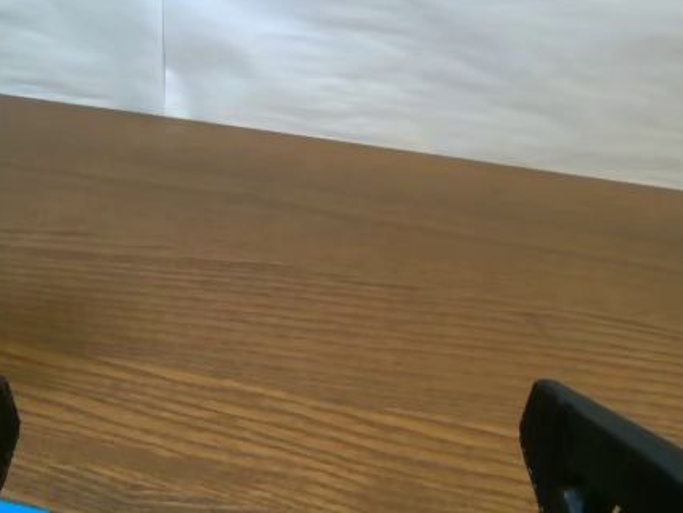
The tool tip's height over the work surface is 164 millimetres.
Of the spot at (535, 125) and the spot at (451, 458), the spot at (451, 458) is lower.
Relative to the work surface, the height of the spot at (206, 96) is 32 millimetres.
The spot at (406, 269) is 0 millimetres above the work surface.
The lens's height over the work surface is 245 millimetres.
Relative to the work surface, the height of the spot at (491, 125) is 44 millimetres.
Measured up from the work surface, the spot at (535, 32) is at 146 millimetres.
